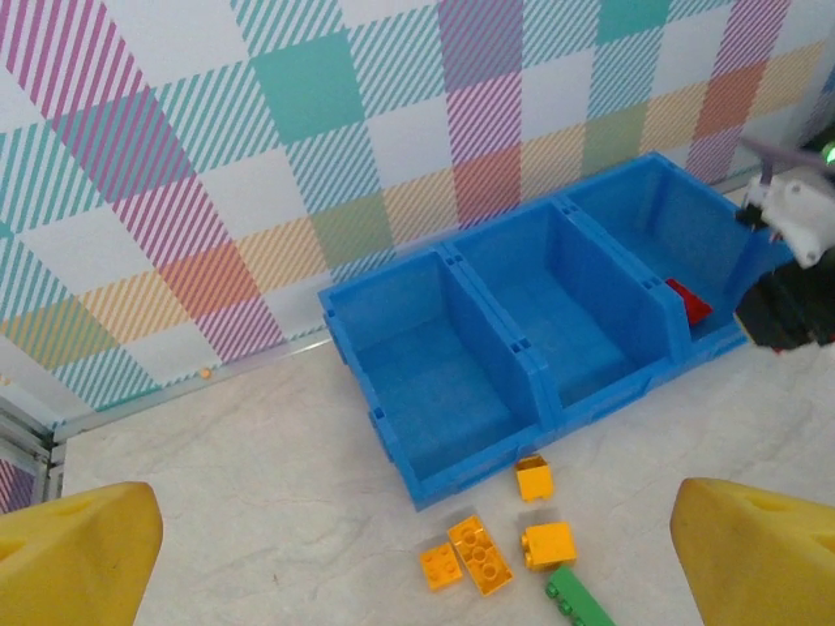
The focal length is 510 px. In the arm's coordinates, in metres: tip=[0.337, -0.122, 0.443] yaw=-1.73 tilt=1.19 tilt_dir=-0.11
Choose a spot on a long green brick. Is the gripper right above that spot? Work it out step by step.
Long green brick: pixel (578, 605)
Going straight down, the gripper lands: below the picture
Error right in the picture ≈ 0.088 m
Error up in the picture ≈ 0.065 m
Picture right, in the arm's axes = (cos(yaw), sin(yaw)) = (cos(-1.73), sin(-1.73)) = (-0.159, -0.987)
Picture up, in the arm's axes = (-sin(yaw), cos(yaw)) = (0.987, -0.159)
Move = error right × picture right + error up × picture up = 0.088 × (-0.159, -0.987) + 0.065 × (0.987, -0.159) = (0.050, -0.097) m
New position = tip + move = (0.337, -0.122) + (0.050, -0.097) = (0.387, -0.219) m
Length of the move = √(0.050² + (-0.097)²) = 0.109 m
Lined up (within 0.02 m)? 0.109 ≥ 0.02, so no
